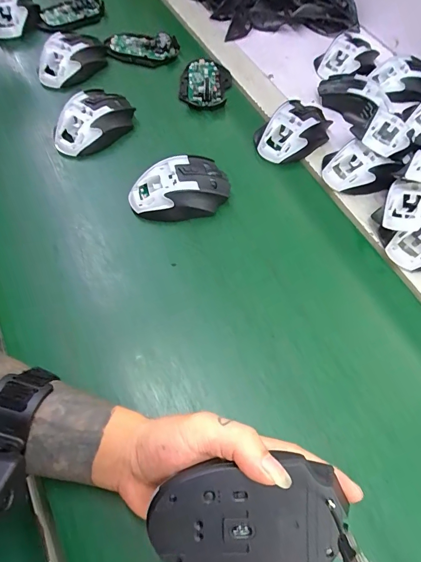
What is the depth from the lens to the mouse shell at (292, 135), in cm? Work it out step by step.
Opposite edges: (265, 160), (319, 107)
True span across the line of sight ≈ 9.9 cm
Span in pixels = √((319 - 265)² + (160 - 107)²) = 76 px
Focal length ≈ 360 px
Distance from the camera = focal length × true span / span in pixels = 360 × 9.9 / 76 = 46.9 cm
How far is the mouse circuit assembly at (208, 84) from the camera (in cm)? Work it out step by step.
Opposite edges: (179, 84), (231, 84)
True span across the line of sight ≈ 7.7 cm
Span in pixels = 231 - 179 = 52 px
Distance from the camera = focal length × true span / span in pixels = 360 × 7.7 / 52 = 53.3 cm
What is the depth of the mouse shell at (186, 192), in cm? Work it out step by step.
Opposite edges: (128, 200), (230, 184)
True span across the line of sight ≈ 11.9 cm
Span in pixels = √((230 - 128)² + (200 - 184)²) = 103 px
Distance from the camera = focal length × true span / span in pixels = 360 × 11.9 / 103 = 41.6 cm
